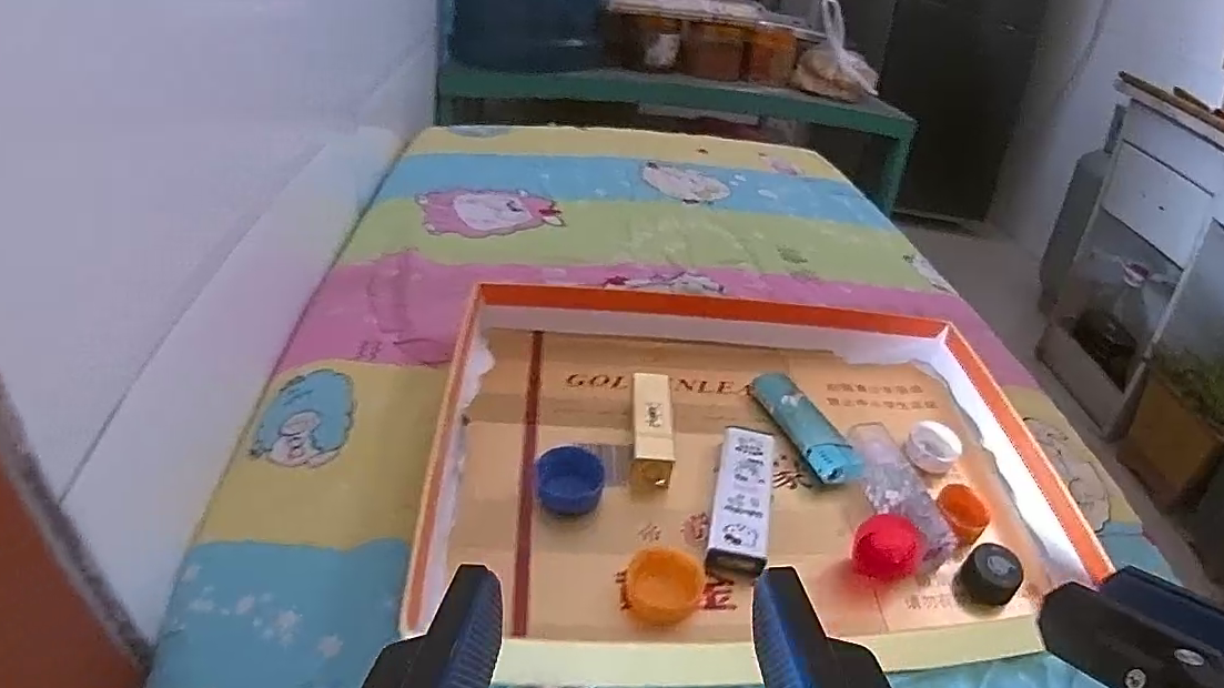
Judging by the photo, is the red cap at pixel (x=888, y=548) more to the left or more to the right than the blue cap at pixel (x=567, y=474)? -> right
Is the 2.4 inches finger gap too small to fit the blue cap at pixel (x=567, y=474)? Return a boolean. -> false
